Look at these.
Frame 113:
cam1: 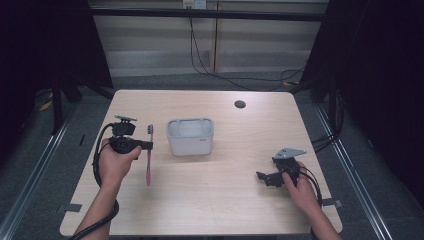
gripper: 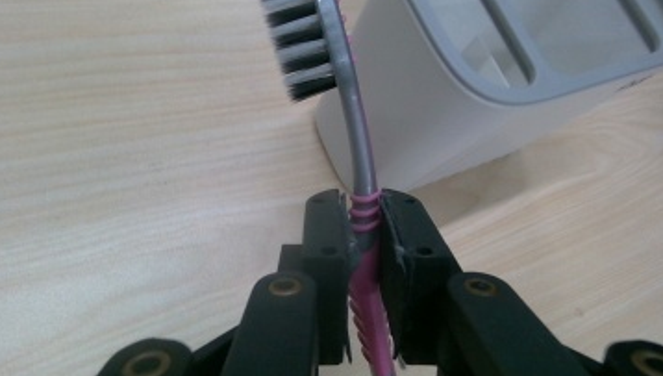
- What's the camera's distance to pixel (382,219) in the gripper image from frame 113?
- By my estimate, pixel (382,219) in the gripper image from frame 113 is 94 millimetres from the camera.
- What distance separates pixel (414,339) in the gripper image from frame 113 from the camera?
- Pixel (414,339) in the gripper image from frame 113 sits 79 millimetres from the camera.
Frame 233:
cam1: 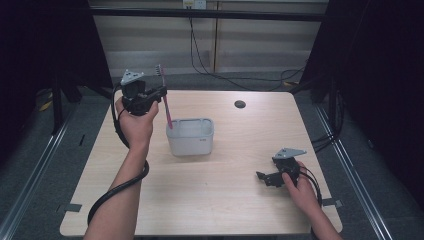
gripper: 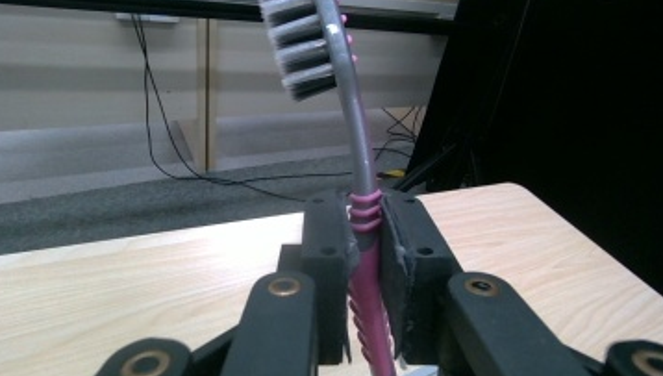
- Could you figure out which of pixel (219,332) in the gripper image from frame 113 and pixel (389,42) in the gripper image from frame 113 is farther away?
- From the camera's viewpoint, the farther of pixel (219,332) in the gripper image from frame 113 and pixel (389,42) in the gripper image from frame 113 is pixel (219,332) in the gripper image from frame 113.
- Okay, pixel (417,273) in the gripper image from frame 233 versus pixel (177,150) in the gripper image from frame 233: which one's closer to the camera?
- Between pixel (417,273) in the gripper image from frame 233 and pixel (177,150) in the gripper image from frame 233, the lens is nearest to pixel (417,273) in the gripper image from frame 233.
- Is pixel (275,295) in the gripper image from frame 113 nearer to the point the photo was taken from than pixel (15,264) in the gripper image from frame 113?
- Yes
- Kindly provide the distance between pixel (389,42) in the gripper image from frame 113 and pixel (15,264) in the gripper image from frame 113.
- Between pixel (389,42) in the gripper image from frame 113 and pixel (15,264) in the gripper image from frame 113, the distance is 178 millimetres.
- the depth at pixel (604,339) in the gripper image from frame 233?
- The camera depth at pixel (604,339) in the gripper image from frame 233 is 422 millimetres.
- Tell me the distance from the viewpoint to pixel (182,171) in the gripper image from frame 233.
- Seen from the camera, pixel (182,171) in the gripper image from frame 233 lies at a depth of 1566 millimetres.
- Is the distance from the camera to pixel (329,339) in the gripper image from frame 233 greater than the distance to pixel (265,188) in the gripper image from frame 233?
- No
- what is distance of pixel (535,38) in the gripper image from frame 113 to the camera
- The depth of pixel (535,38) in the gripper image from frame 113 is 248 millimetres.
